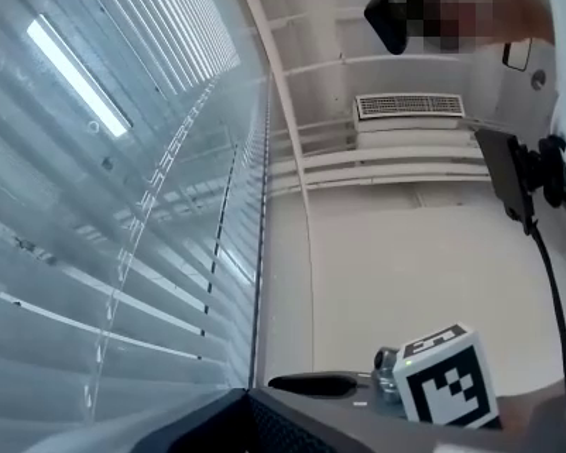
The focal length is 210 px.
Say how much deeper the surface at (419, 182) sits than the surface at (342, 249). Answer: 0.42 m
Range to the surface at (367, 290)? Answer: 1.56 m
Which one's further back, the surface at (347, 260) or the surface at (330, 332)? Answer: The surface at (347, 260)
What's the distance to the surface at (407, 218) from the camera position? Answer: 1.95 m
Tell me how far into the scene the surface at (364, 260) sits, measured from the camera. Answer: 1.72 m
